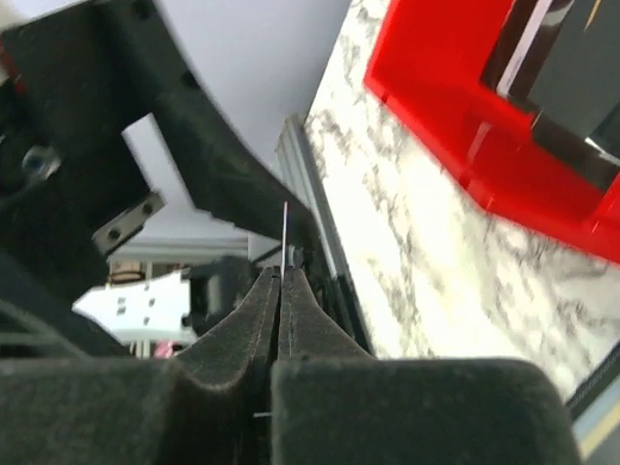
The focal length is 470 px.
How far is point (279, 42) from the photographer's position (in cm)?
58.3

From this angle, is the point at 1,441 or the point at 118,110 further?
the point at 118,110

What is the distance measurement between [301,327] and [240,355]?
17 millimetres

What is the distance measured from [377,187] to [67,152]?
0.300 meters

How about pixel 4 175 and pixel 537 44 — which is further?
pixel 537 44

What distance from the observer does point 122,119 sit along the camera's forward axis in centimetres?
19.5

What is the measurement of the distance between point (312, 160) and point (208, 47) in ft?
0.631

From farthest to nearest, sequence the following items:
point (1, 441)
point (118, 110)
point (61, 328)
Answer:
point (118, 110) → point (61, 328) → point (1, 441)

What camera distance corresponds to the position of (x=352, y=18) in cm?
49.8

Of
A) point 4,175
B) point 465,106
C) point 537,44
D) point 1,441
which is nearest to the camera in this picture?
point 1,441

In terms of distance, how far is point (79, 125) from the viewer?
182 mm

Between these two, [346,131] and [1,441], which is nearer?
[1,441]

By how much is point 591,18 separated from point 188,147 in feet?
0.661

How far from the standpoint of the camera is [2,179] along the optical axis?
0.560 ft

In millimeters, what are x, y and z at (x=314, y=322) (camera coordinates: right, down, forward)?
(1, 18, 97)

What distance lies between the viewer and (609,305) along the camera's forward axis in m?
0.223

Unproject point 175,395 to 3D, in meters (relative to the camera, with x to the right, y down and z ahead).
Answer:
(-0.011, 0.013, 0.038)

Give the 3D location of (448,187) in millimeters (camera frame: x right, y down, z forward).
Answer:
(100, -33, 338)

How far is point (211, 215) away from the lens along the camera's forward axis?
216 millimetres

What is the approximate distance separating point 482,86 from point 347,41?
246 millimetres

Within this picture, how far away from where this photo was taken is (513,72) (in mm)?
272

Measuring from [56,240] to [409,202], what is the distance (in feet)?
0.898

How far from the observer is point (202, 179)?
0.202 m
